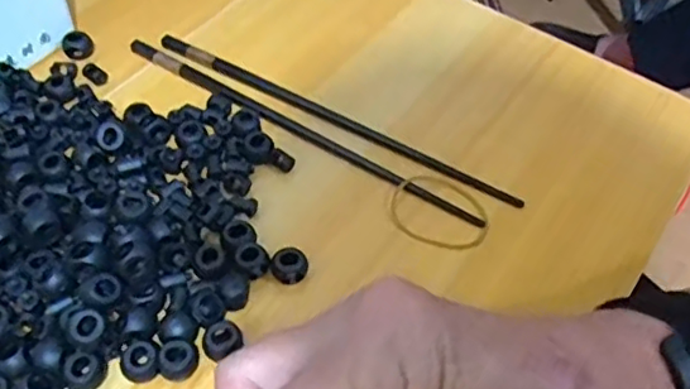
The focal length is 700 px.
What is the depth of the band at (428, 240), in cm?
36.6
